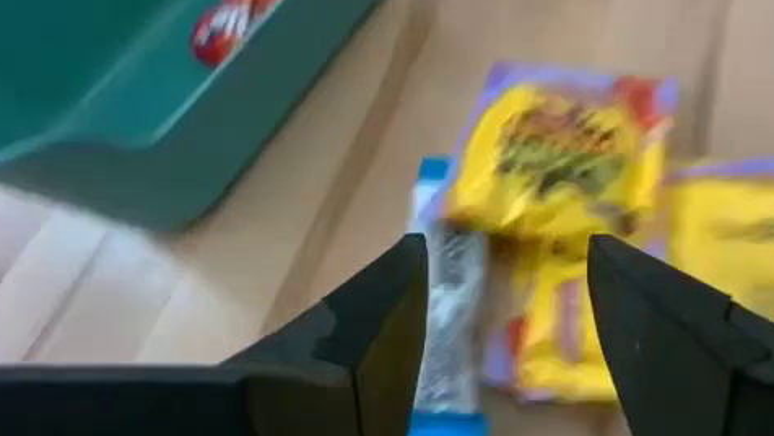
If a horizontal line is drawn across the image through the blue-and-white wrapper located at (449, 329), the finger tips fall above it.
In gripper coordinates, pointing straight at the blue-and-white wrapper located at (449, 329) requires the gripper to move down.
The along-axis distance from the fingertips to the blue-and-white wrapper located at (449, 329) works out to 3.4 cm.
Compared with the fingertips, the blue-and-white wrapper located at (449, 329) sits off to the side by 1.4 cm left.
